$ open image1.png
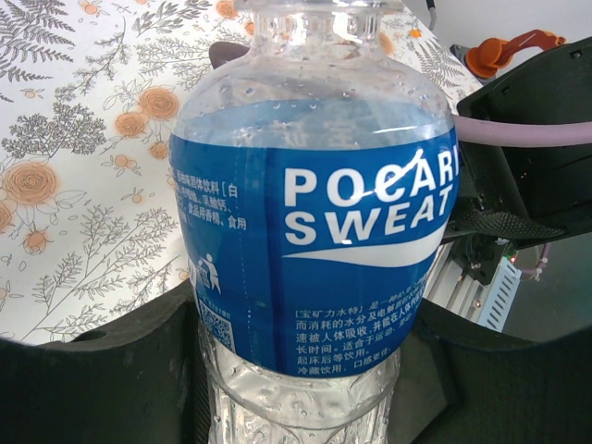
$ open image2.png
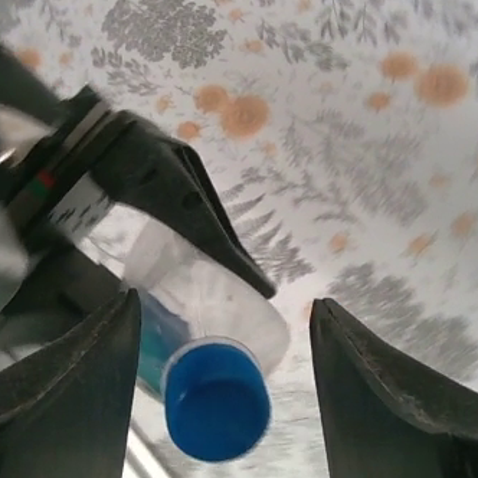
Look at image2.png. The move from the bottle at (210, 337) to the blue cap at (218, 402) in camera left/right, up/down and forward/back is 0.3cm right, 1.3cm down and 2.6cm back.
